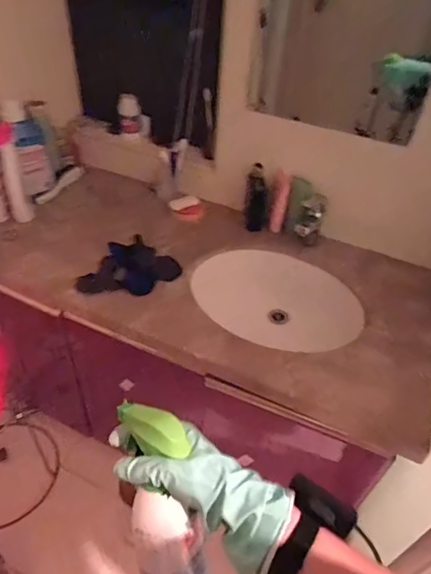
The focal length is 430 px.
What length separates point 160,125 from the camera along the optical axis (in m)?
1.366

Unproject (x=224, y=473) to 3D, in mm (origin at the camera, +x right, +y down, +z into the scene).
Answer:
(9, 175, 399)

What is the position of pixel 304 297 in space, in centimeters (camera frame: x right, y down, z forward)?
(25.2, 3.0, 119.7)

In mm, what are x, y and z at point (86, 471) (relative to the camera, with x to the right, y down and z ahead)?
(-443, 636, 1463)

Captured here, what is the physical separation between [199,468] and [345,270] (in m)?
0.875

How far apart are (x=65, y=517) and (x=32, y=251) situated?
0.868 meters

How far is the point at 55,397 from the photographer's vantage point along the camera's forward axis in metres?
1.517

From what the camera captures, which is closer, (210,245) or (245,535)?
(245,535)

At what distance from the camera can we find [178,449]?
40.9 centimetres

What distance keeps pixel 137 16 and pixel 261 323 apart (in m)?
0.960

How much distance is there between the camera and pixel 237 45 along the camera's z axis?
1069mm

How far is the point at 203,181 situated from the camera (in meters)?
1.350

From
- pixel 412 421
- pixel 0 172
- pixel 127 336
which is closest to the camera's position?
pixel 412 421

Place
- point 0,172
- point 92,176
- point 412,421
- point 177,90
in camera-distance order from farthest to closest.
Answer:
point 92,176
point 177,90
point 0,172
point 412,421

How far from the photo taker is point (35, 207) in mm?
1245

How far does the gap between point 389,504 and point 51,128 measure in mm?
1354

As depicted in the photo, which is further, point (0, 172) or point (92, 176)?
point (92, 176)

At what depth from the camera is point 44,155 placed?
1.273 meters

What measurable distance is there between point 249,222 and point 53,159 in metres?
0.651

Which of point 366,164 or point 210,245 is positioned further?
point 366,164

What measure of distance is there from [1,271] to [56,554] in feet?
2.919

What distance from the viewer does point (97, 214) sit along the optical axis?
4.178ft

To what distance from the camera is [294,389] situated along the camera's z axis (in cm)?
85.5
